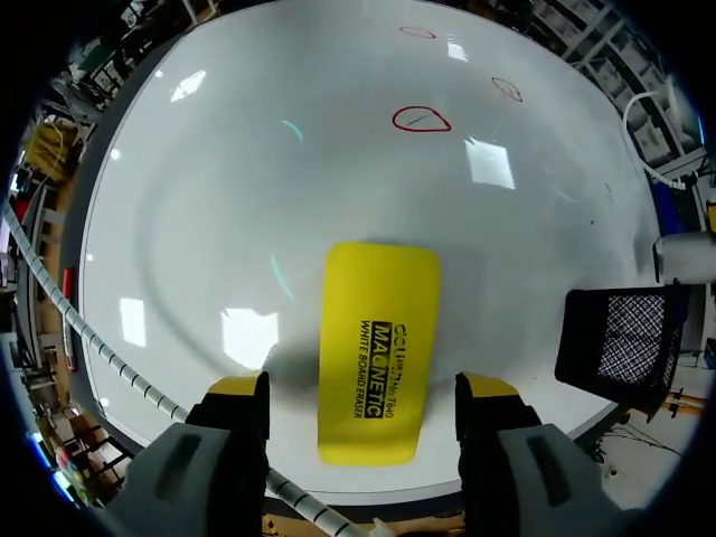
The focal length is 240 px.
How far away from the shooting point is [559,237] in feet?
0.432

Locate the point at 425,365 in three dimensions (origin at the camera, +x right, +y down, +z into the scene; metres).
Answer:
(0.027, 0.040, 0.096)

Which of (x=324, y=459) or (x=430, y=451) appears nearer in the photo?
(x=324, y=459)

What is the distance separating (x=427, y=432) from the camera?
117 millimetres

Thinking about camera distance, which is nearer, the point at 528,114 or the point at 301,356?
the point at 301,356

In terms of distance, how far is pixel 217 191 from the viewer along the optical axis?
4.80 inches

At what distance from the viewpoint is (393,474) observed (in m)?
0.114

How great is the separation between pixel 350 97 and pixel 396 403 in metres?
0.186

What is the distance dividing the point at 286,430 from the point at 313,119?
196mm

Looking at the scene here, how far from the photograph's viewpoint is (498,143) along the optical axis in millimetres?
135

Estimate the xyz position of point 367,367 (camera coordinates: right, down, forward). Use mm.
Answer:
(1, 39, 94)

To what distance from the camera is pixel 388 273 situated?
9.8cm

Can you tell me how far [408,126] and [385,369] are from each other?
0.143 metres

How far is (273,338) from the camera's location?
11.8 cm

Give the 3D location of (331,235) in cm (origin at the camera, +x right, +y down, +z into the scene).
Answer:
(-1.7, -2.0, 12.3)

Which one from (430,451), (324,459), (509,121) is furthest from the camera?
(509,121)

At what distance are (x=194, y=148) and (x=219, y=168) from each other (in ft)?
0.132

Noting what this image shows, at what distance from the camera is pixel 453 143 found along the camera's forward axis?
0.132 m

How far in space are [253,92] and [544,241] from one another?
246 mm

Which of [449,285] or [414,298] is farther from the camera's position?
[449,285]

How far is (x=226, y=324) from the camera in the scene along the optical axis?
117mm

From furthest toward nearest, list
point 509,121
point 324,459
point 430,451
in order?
point 509,121 > point 430,451 > point 324,459

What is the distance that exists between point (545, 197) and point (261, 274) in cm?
20.3
